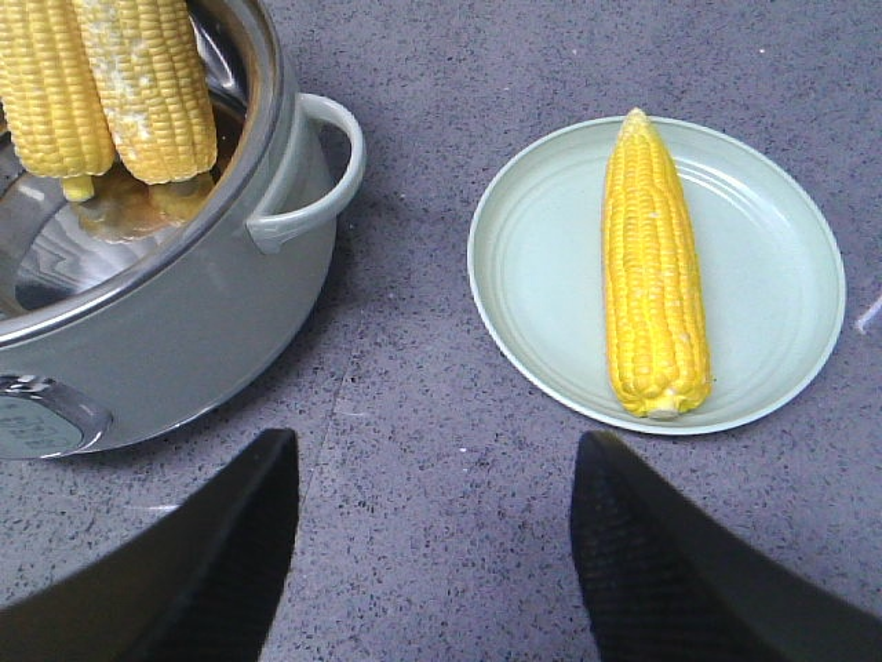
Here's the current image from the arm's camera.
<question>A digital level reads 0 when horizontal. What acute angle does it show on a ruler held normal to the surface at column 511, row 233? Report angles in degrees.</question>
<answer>approx. 67°</answer>
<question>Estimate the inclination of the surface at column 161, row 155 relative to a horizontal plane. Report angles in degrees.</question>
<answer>approx. 66°</answer>
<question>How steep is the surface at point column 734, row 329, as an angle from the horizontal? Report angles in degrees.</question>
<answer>approx. 9°</answer>
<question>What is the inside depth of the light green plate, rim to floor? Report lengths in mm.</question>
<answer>approx. 21 mm</answer>
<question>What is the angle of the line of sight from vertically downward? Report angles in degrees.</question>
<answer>approx. 26°</answer>
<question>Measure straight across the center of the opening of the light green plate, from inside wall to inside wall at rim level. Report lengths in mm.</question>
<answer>approx. 189 mm</answer>
